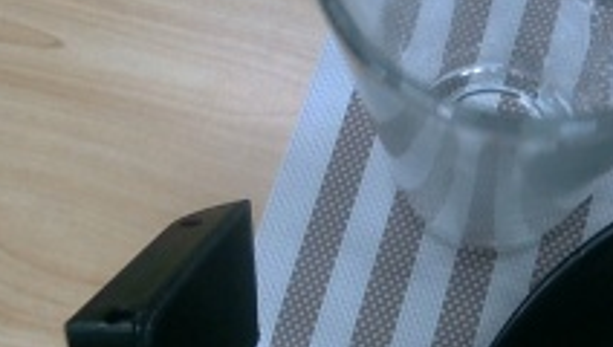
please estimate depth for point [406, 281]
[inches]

7

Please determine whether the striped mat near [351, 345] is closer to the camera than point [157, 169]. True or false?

True.

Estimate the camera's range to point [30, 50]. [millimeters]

232

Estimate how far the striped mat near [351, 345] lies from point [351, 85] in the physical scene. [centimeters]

8

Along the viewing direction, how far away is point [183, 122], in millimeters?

211

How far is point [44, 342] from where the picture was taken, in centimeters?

20

